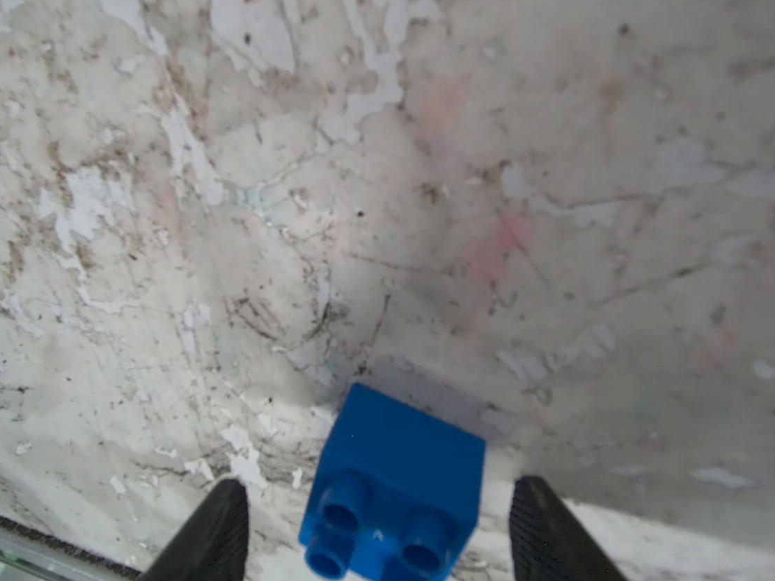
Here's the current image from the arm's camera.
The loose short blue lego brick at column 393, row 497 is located 0.010 m from the end effector's fingertips.
